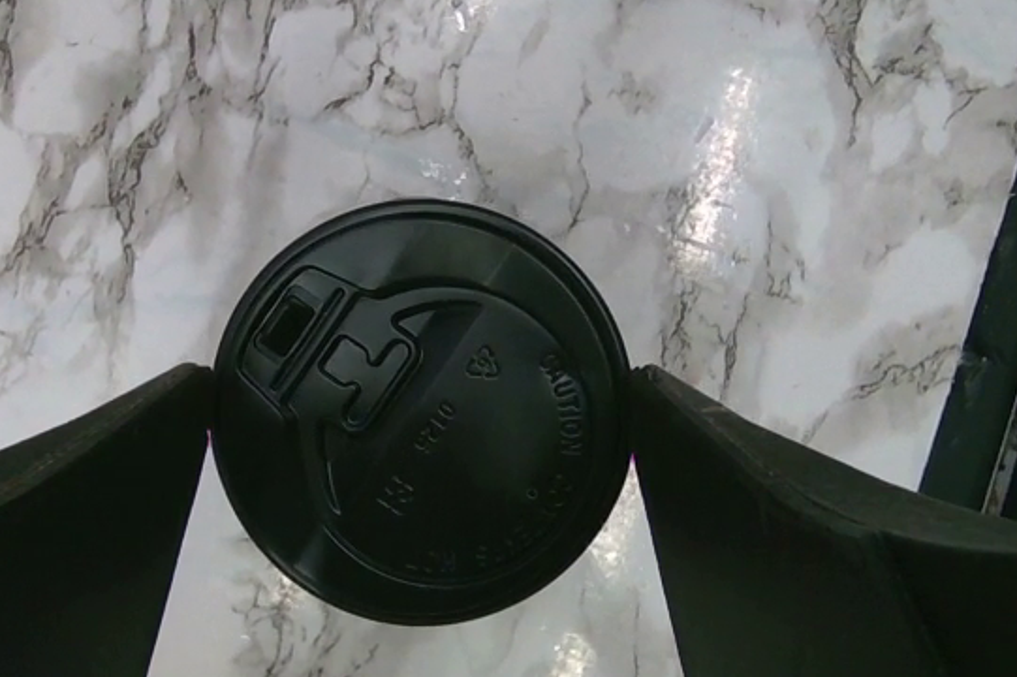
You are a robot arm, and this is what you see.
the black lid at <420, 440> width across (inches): 3.2
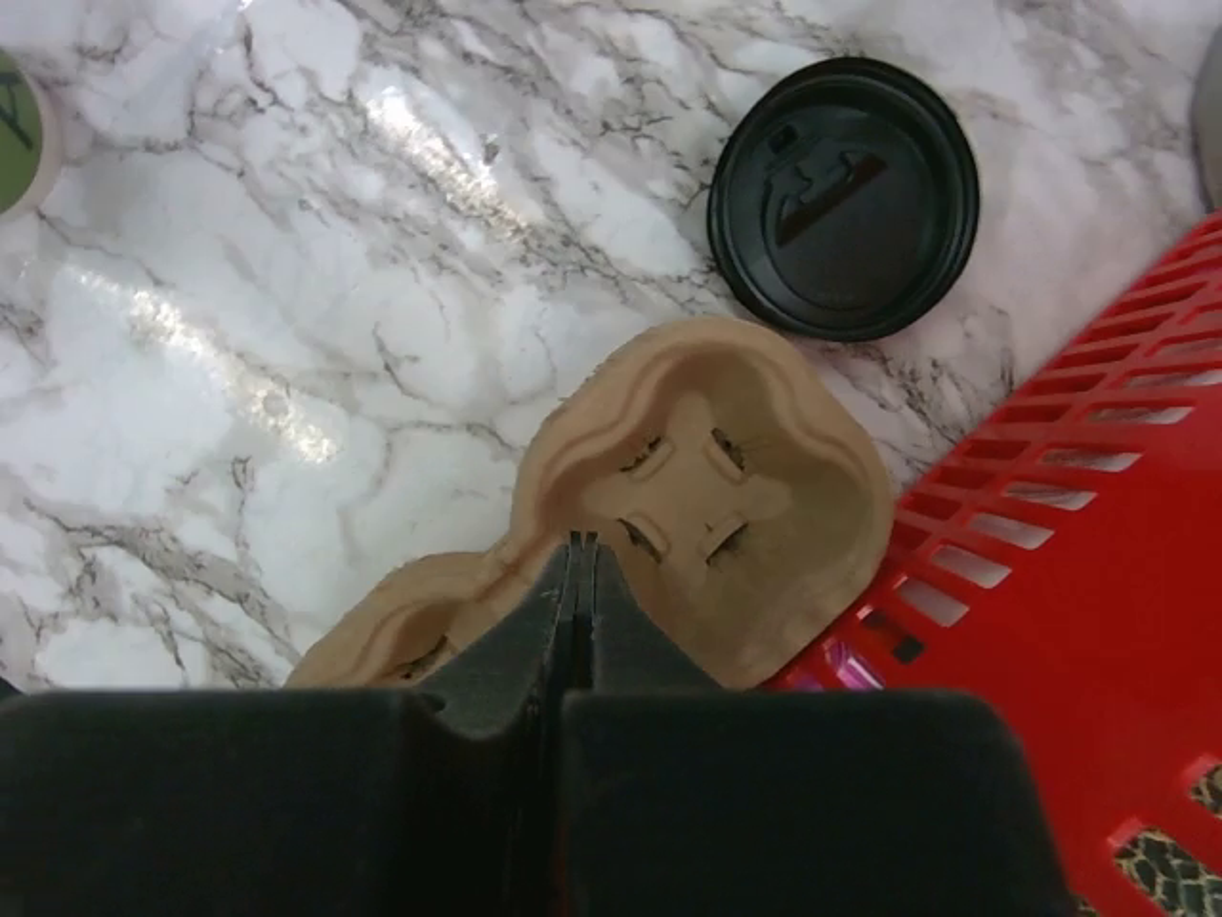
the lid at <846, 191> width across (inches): 3.6
